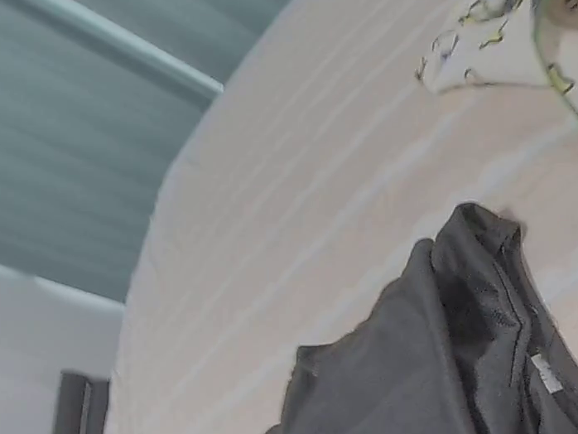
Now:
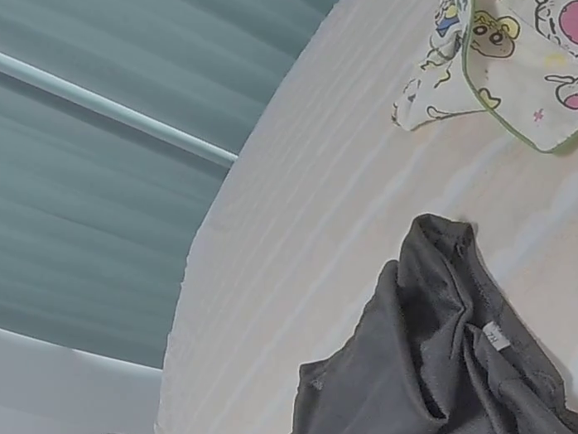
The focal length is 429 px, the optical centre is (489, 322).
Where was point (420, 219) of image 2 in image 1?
[463, 207]
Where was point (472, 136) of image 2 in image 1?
[520, 115]
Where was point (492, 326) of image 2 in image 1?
[540, 360]
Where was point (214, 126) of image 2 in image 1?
[203, 53]
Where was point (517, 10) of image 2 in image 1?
out of view
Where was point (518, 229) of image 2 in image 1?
[577, 246]
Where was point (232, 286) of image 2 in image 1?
[207, 234]
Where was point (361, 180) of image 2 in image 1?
[370, 139]
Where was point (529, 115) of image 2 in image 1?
out of view
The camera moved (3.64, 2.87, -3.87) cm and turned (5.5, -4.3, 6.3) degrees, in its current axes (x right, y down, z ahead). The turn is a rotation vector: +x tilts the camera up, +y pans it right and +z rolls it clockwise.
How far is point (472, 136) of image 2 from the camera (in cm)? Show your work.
In image 1: (520, 115)
Lens distortion: too large to triangulate
Depth ≈ 28.7 cm
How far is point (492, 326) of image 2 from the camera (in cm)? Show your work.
In image 1: (540, 360)
Lens distortion: small
With the camera's turn undone = (540, 360) rotated by (-5.5, 4.3, -6.3) degrees = (580, 395)
Shift in x = 580 − 492 = 88 px
Pixels from centre = 580 − 489 = 91 px
Depth = (focal length × move right − pixels from centre × move ahead) ÷ shift = (429 × 3.64 − 91 × (-3.87)) ÷ 88 = (1561.56 − (-352.17)) ÷ 88 = 1913.73 ÷ 88 = 21.7 cm
